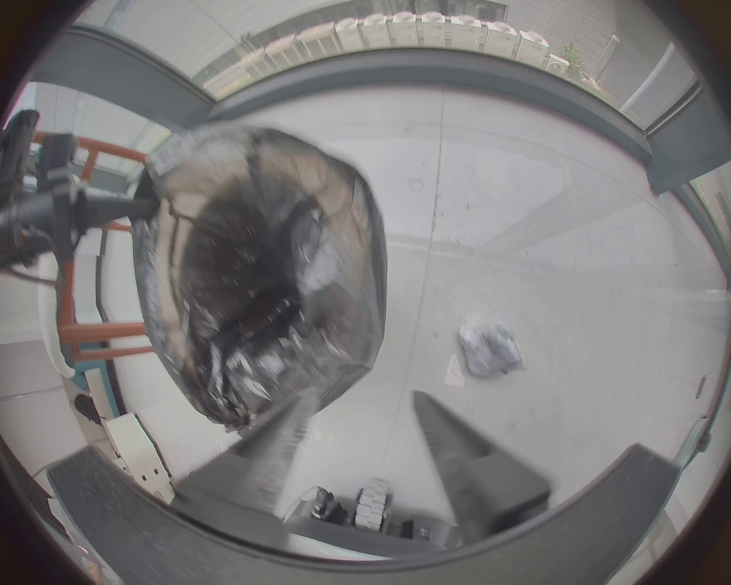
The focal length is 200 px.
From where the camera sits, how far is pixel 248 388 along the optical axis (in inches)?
5.90

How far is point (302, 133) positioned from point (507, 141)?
1.535 ft

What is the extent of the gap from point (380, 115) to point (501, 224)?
13.56 inches

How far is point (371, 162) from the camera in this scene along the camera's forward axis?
355 millimetres

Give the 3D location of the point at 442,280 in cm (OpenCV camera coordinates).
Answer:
(13.6, -2.3, 33.1)

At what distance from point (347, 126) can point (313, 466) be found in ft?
2.754

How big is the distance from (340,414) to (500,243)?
46.3 centimetres

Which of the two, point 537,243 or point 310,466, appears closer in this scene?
point 537,243

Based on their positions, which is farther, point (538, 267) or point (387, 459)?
point (387, 459)

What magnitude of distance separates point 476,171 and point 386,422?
1.717ft

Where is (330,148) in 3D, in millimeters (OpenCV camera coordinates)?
(-76, -329, 386)

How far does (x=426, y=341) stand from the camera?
340mm

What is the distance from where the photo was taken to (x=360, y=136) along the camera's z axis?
0.357 meters

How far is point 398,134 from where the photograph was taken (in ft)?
1.105

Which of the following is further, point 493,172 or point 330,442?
point 330,442

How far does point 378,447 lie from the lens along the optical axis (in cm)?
36.8

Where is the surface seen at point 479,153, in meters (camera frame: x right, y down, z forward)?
(0.224, -0.270, 0.298)

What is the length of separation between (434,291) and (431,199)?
6.56 inches

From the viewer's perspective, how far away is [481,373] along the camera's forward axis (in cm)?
28.2

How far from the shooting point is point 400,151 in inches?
13.31

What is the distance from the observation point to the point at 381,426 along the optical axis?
365 millimetres
